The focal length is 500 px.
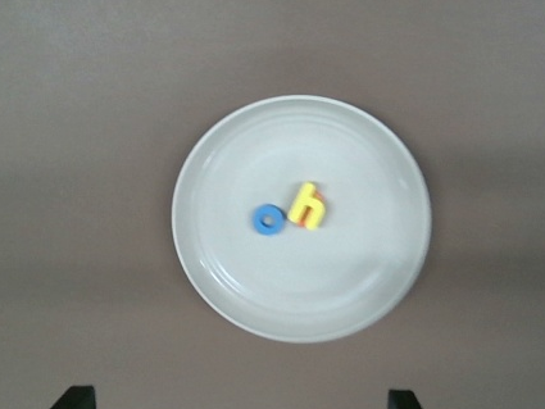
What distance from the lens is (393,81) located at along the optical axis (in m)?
0.372

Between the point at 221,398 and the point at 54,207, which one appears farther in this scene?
the point at 221,398

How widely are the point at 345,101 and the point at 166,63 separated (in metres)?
0.141

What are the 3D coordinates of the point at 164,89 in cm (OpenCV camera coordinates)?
(-8.4, -9.0, 39.1)

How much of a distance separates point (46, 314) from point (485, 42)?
1.421 feet

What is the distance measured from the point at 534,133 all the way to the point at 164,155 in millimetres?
286

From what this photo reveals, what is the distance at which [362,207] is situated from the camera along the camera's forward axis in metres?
0.393

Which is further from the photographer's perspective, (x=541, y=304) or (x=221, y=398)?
(x=221, y=398)

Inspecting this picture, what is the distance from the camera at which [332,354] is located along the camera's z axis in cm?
43.4

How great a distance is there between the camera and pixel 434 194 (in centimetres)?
38.9

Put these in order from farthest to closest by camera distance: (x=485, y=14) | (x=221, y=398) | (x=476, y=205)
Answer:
(x=221, y=398), (x=476, y=205), (x=485, y=14)

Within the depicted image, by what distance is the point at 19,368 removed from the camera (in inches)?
18.60

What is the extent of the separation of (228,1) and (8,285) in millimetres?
316

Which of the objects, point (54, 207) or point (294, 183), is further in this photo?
point (54, 207)

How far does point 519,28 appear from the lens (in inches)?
13.91

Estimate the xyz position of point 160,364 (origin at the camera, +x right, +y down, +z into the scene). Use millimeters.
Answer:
(-103, 148, 455)

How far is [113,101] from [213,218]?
12.2 cm

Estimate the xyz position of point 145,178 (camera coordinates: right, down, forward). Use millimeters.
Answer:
(-105, -21, 411)

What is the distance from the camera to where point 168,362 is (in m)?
0.453

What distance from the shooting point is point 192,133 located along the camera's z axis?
398 mm

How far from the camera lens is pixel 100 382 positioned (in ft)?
1.532

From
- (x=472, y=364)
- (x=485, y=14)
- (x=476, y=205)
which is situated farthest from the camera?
(x=472, y=364)

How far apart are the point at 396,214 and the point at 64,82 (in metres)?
0.282
